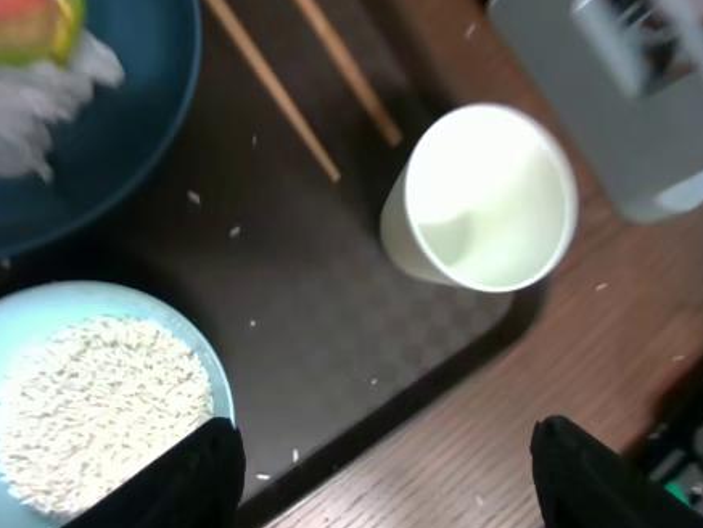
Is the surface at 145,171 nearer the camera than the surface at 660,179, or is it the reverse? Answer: the surface at 145,171
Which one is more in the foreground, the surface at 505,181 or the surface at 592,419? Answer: the surface at 505,181
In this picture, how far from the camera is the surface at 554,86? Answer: about 30.3 cm
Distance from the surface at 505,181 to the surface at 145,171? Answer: about 15.4 cm
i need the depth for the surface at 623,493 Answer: about 6.4 cm
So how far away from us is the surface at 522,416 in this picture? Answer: about 29.5 cm
